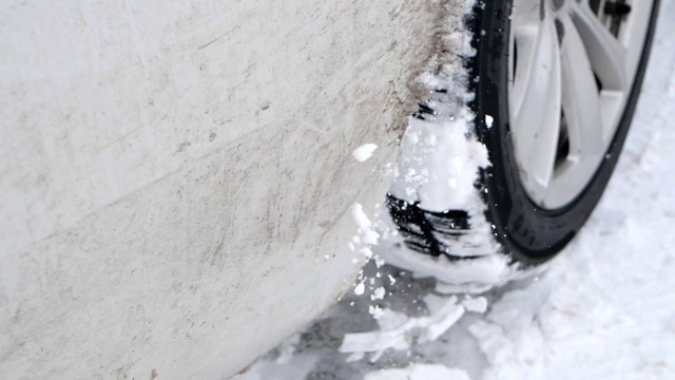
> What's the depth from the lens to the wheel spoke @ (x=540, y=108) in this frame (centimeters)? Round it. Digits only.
127
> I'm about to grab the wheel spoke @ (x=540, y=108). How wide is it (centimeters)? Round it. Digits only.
5
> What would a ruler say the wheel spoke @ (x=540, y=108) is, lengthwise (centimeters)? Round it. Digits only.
17
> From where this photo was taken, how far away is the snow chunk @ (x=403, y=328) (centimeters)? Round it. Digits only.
132
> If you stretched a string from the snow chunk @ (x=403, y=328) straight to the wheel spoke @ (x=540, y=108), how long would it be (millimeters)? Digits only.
284
